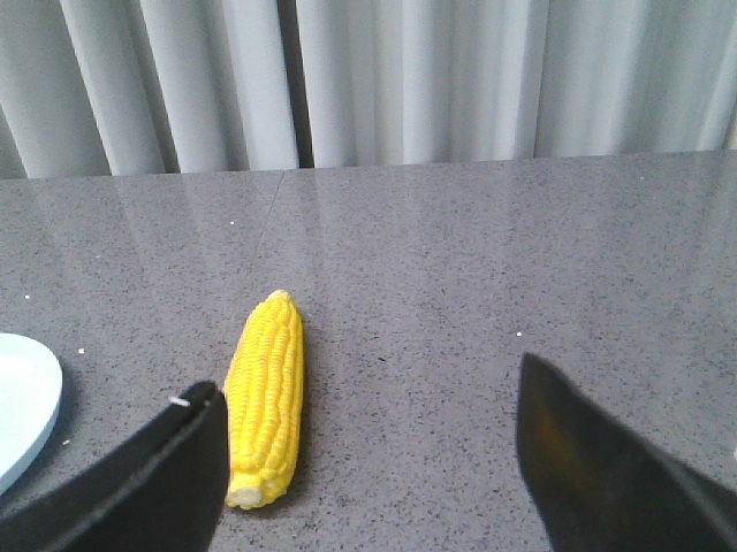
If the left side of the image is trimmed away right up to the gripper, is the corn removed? yes
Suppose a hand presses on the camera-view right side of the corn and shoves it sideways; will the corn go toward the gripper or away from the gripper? away from the gripper
